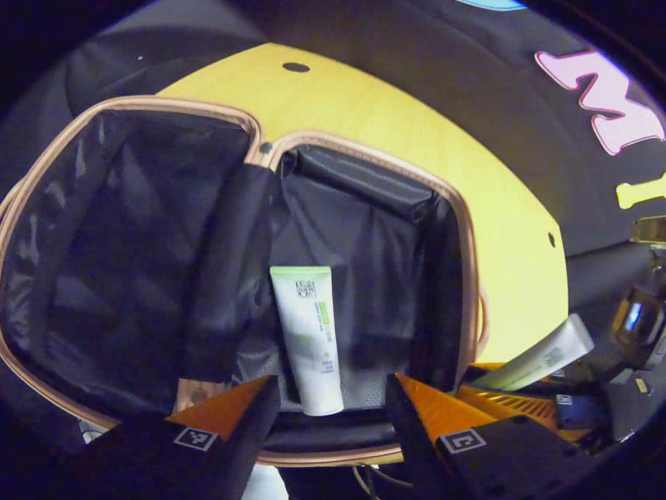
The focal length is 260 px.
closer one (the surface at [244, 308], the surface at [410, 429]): surface at [410, 429]
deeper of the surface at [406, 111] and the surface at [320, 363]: surface at [406, 111]
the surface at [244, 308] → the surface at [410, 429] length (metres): 0.150
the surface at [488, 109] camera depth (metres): 0.397
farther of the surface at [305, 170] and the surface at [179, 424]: surface at [305, 170]
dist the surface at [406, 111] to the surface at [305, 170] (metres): 0.353
